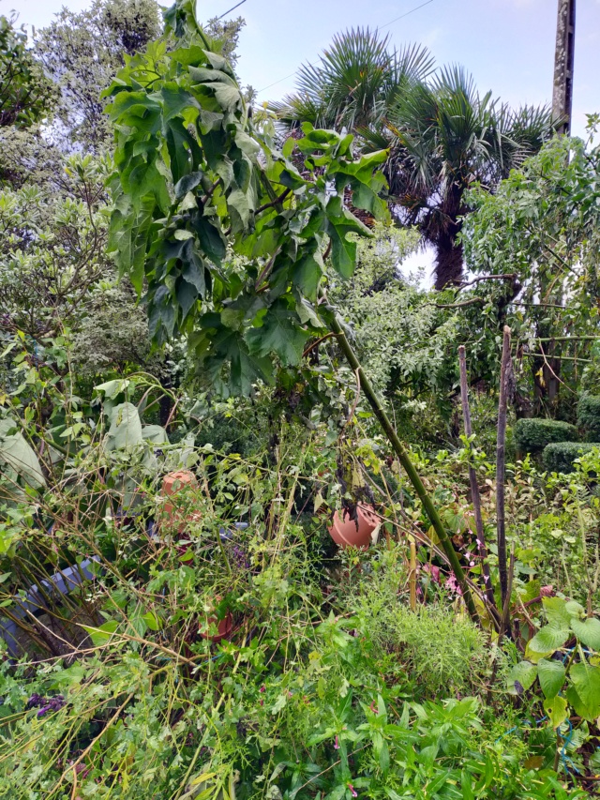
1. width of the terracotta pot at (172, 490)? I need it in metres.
approximately 0.171 metres
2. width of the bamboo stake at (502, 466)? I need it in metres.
approximately 0.030 metres
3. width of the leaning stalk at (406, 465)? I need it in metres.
approximately 0.035 metres
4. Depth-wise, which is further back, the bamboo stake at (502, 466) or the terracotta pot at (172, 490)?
the terracotta pot
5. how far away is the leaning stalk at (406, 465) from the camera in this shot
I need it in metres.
approximately 2.261 metres
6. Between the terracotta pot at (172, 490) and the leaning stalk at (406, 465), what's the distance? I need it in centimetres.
approximately 96.6 centimetres
